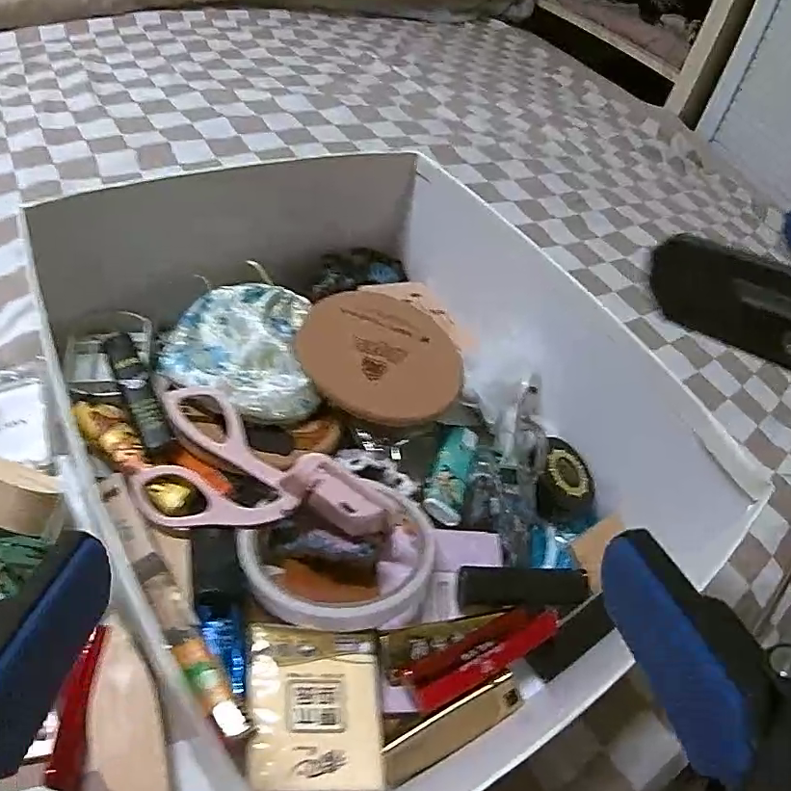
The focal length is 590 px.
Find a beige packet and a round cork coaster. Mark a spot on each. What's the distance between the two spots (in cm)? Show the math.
Beige packet: at (314, 709), depth ≈ 20.6 cm
Round cork coaster: at (382, 362), depth ≈ 32.7 cm
Gap across the image ≈ 14.1 cm
Depth gap = 32.7 - 20.6 = 12.1 cm
Total distance = √(gap across the image² + depth gap²) = √(14.1² + 12.1²) = 18.6 cm
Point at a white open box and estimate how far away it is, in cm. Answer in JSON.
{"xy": [459, 247], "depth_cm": 37.8}
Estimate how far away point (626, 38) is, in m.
1.044
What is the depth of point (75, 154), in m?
0.506
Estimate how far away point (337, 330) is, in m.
0.337
